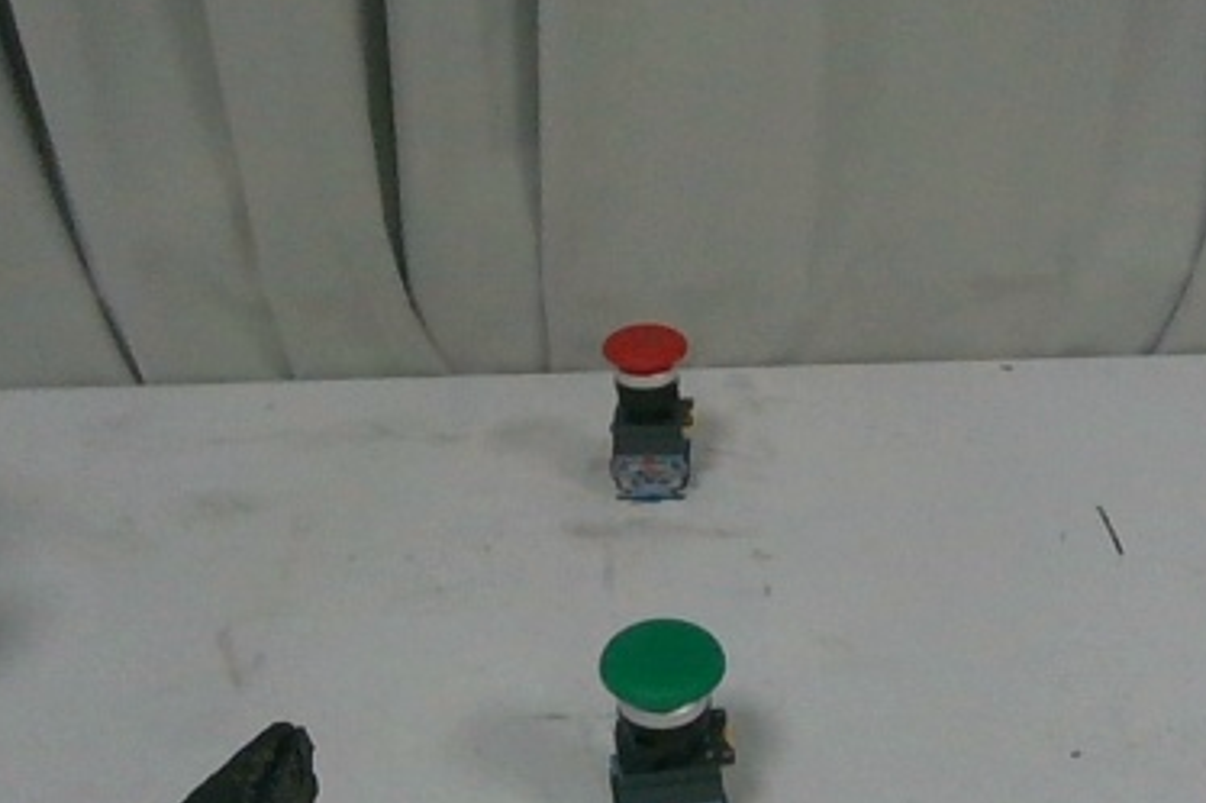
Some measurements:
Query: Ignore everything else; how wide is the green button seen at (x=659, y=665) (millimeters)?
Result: approx. 37 millimeters
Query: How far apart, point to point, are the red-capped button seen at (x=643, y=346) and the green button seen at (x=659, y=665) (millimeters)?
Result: approx. 222 millimeters
